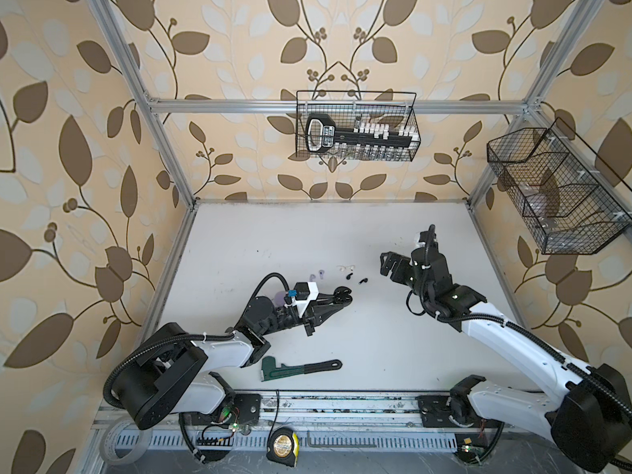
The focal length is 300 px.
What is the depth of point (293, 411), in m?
0.76
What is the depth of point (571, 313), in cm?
79.8
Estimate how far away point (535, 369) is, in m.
0.45
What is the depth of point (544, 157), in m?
0.84
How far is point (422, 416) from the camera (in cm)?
74.0
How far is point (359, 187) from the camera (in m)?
1.22
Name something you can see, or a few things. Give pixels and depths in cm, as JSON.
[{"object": "aluminium base rail", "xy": [316, 420], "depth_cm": 73.9}, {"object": "green pipe wrench", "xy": [270, 370], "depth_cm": 80.1}, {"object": "side wire basket", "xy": [553, 181], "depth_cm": 81.2}]
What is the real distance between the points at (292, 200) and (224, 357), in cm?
78.9
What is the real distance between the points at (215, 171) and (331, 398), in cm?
87.5
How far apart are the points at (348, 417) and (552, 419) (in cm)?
43.7
